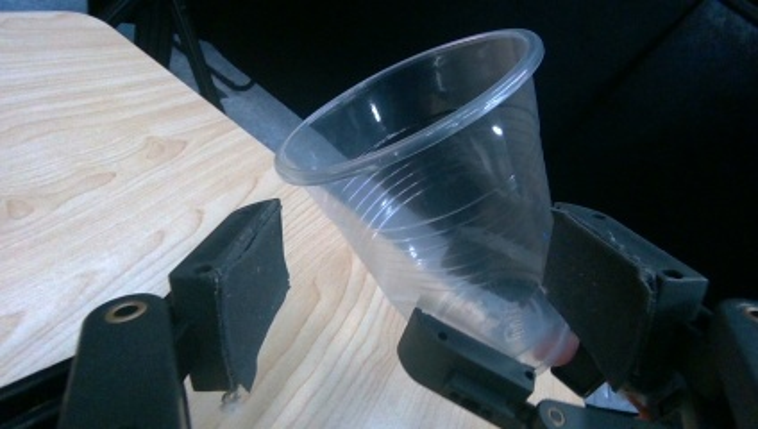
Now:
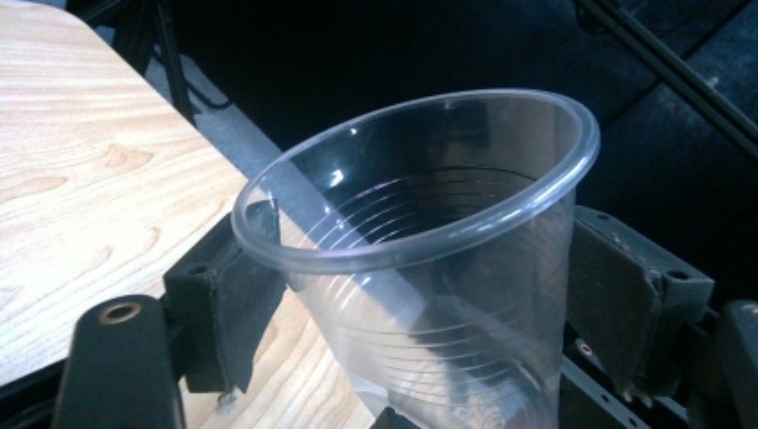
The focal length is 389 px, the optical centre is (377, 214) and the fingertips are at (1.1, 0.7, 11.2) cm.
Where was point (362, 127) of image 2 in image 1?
[368, 89]
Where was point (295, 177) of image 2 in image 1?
[318, 142]
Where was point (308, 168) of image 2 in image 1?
[324, 134]
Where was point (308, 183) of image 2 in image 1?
[330, 146]
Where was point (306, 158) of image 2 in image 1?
[324, 123]
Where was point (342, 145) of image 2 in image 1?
[353, 107]
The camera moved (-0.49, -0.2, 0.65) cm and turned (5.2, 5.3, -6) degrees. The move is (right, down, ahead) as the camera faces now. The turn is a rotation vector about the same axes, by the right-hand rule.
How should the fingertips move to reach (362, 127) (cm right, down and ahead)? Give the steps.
In image 1: (368, 89)
Lens distortion: small, but the parallax is too slight for a reliable depth
Estimated depth ≈ 10.3 cm
Right of the camera = (x - centre x) · depth / focal length = (362 - 377) · 10.3 / 389 = -0.4 cm
Down from the camera = (y - centre y) · depth / focal length = (127 - 214) · 10.3 / 389 = -2.3 cm
From the fingertips = (right, down, depth) - fingertips = (-0.4, -2.3, 10.3) - (1.1, 0.7, 11.2) = (-1.5, -3.0, -0.9) cm
Would closing now pinch that exact spot? no
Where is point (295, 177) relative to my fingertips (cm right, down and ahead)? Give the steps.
In image 1: (318, 142)
Lens distortion: small
With the camera's turn undone = (318, 142) rotated by (-5.2, -5.3, 6) degrees = (288, 169)
Shift in y = 169 - 177 = -8 px, too small to triangulate
Estimated depth ≈ 9.8 cm
Right of the camera = (x - centre x) · depth / focal length = (295 - 377) · 9.8 / 389 = -2.1 cm
Down from the camera = (y - centre y) · depth / focal length = (177 - 214) · 9.8 / 389 = -0.9 cm
From the fingertips = (right, down, depth) - fingertips = (-2.1, -0.9, 9.8) - (1.1, 0.7, 11.2) = (-3.2, -1.6, -1.4) cm
Would closing now pinch that exact spot? no
